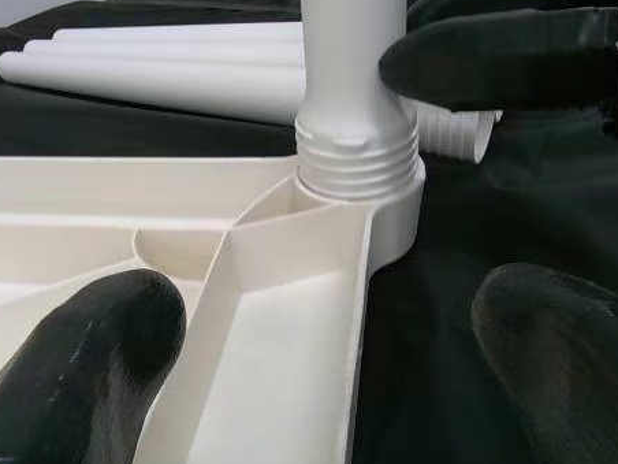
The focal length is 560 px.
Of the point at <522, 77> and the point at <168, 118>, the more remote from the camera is the point at <168, 118>.
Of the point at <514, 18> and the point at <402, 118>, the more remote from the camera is the point at <402, 118>.
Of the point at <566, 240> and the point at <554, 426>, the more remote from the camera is the point at <566, 240>.
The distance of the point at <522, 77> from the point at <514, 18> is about 0.6 inches.
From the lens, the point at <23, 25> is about 20.5 inches away.
